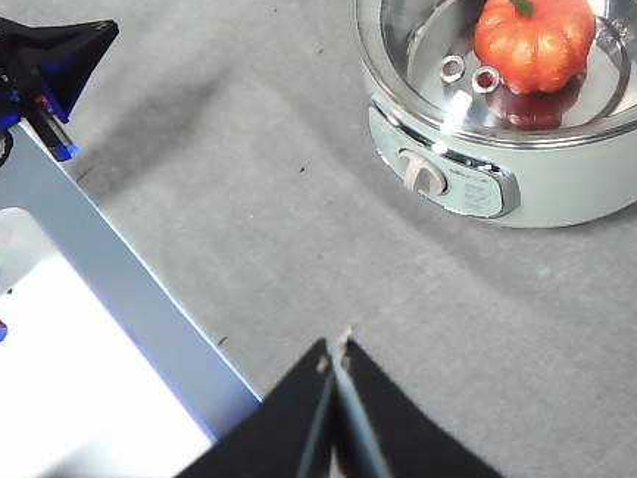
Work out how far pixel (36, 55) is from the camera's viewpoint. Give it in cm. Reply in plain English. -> Measured from the camera, pixel (36, 55) is 47.4cm away.
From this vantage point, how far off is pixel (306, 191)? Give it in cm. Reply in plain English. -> From where the picture was taken, pixel (306, 191) is about 55.8cm away.
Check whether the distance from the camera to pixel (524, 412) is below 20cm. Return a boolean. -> false
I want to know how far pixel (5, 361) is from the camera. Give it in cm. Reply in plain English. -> Pixel (5, 361) sits 55.8cm from the camera.
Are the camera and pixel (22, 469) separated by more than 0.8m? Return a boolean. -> false
